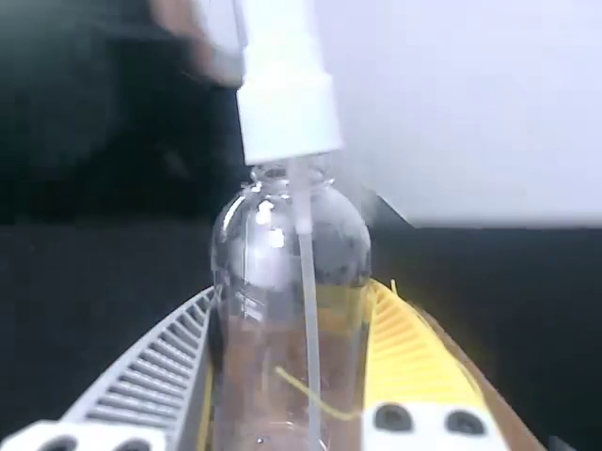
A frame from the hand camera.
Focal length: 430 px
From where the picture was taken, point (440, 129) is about 570 millimetres away.
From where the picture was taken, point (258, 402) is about 105 millimetres away.
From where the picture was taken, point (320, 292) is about 100 millimetres away.
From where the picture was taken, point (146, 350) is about 96 millimetres away.
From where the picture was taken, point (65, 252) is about 404 millimetres away.
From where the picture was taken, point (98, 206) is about 546 millimetres away.
